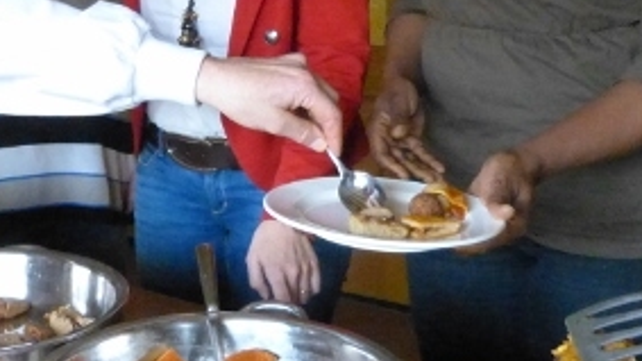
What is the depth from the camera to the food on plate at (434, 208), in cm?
136.5
